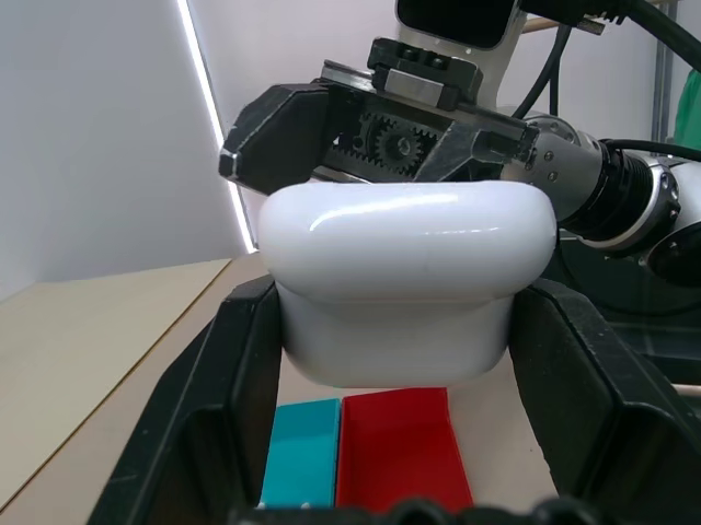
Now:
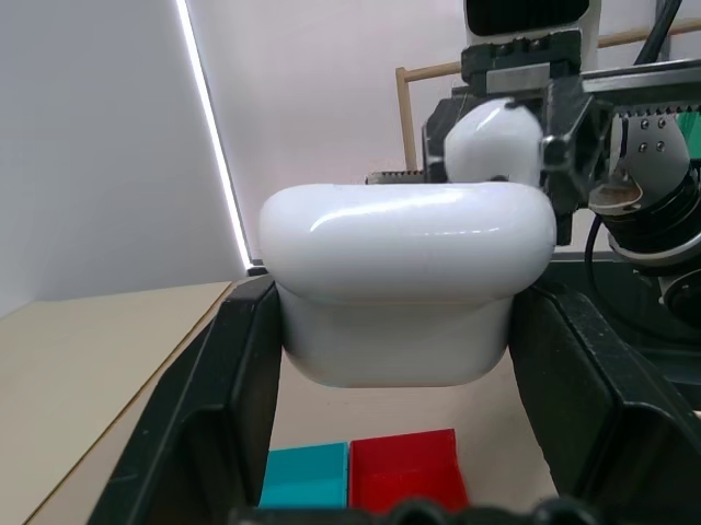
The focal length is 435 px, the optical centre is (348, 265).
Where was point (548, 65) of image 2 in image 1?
moved
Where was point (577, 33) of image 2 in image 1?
moved
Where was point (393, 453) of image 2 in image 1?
[385, 410]
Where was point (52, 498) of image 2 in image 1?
[52, 459]
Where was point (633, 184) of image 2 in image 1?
moved
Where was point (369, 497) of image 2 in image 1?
[361, 452]
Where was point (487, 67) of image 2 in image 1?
moved
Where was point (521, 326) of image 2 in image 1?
on the gripper
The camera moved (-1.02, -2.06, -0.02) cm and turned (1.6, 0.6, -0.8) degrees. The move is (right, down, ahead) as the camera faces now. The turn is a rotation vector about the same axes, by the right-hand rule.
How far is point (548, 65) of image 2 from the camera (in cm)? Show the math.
Same point in image 1: it moved, so can't triangulate
Depth ≈ 12.4 cm
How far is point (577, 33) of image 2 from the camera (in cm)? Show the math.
Same point in image 1: it moved, so can't triangulate
Depth ≈ 13.1 cm
